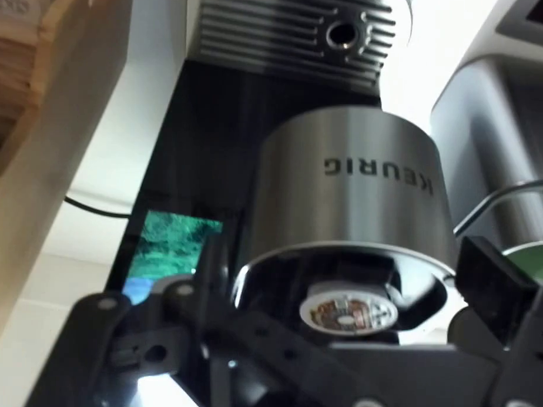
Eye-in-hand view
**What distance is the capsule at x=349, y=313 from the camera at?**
22.2 centimetres

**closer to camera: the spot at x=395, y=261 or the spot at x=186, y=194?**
the spot at x=395, y=261

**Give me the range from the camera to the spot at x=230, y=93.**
39.7 centimetres

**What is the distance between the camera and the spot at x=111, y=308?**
10.4 centimetres

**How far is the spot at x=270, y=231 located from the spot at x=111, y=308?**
11.5 centimetres

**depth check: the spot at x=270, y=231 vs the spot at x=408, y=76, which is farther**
the spot at x=408, y=76

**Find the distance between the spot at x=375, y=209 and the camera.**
19.9 centimetres

